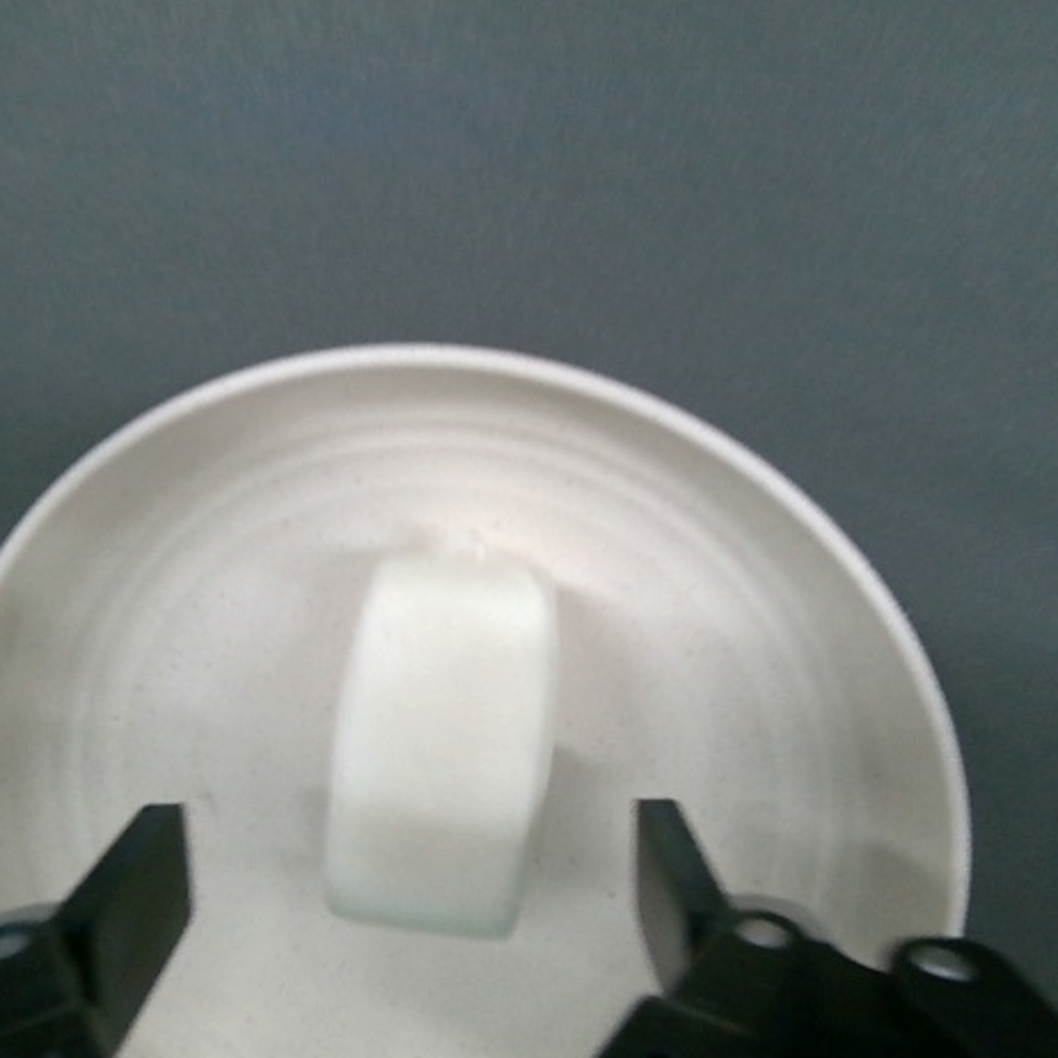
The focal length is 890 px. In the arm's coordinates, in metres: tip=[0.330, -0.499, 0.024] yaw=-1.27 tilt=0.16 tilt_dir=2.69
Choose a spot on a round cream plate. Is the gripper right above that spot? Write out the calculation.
Round cream plate: at (143, 466)
Where the gripper would land: (414, 869)
Gap right in the image ≈ -0.050 m
Gap up in the image ≈ 0.074 m
Image right, in the arm's axes = (cos(yaw), sin(yaw)) = (cos(-1.27), sin(-1.27)) = (0.296, -0.955)
Image up, in the arm's axes = (-sin(yaw), cos(yaw)) = (0.955, 0.296)
Move = gap right × image right + gap up × image up = -0.050 × (0.296, -0.955) + 0.074 × (0.955, 0.296) = (0.056, 0.070) m
Goal = tip + move = (0.330, -0.499) + (0.056, 0.070) = (0.386, -0.429) m
Length of the move = √(0.056² + 0.070²) = 0.090 m
Lined up (within 0.02 m)? 0.090 ≥ 0.02, so no
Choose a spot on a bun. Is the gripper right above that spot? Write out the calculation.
Bun: at (440, 740)
Where the gripper would land: (414, 869)
Gap right in the image ≈ 0.006 m
Gap up in the image ≈ 0.027 m
Image right, in the arm's axes = (cos(yaw), sin(yaw)) = (cos(-1.27), sin(-1.27)) = (0.296, -0.955)
Image up, in the arm's axes = (-sin(yaw), cos(yaw)) = (0.955, 0.296)
Move = gap right × image right + gap up × image up = 0.006 × (0.296, -0.955) + 0.027 × (0.955, 0.296) = (0.028, 0.002) m
Goal = tip + move = (0.330, -0.499) + (0.028, 0.002) = (0.358, -0.497) m
Length of the move = √(0.028² + 0.002²) = 0.028 m
Lined up (within 0.02 m)? 0.028 ≥ 0.02, so no
